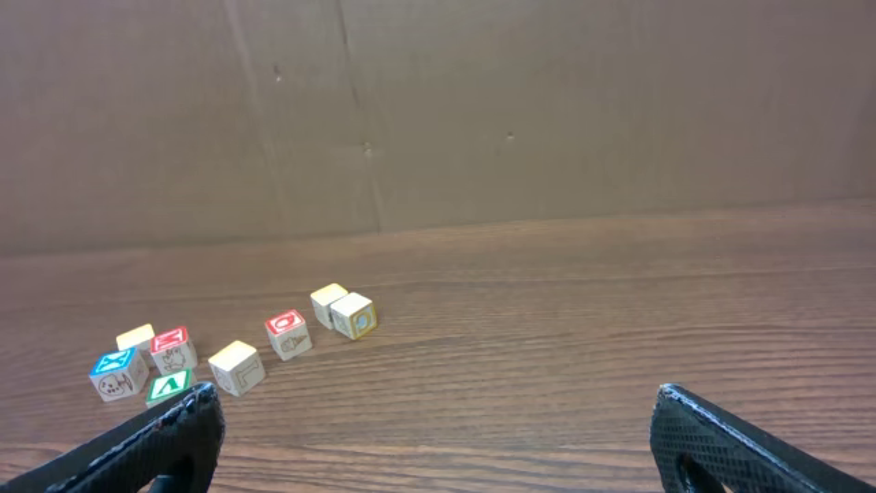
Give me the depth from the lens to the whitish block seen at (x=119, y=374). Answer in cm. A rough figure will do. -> Around 38cm
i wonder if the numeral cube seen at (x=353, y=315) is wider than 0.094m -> Nope
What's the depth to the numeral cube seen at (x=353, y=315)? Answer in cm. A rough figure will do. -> Around 41cm
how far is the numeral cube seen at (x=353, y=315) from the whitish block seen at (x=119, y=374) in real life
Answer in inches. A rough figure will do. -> Around 8in
